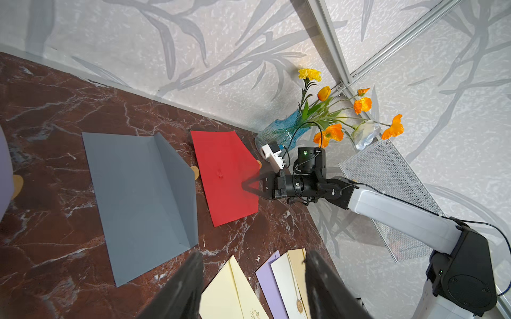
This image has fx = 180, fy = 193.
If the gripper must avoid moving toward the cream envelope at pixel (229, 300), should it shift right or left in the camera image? Right
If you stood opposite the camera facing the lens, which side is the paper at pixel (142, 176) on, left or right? Right
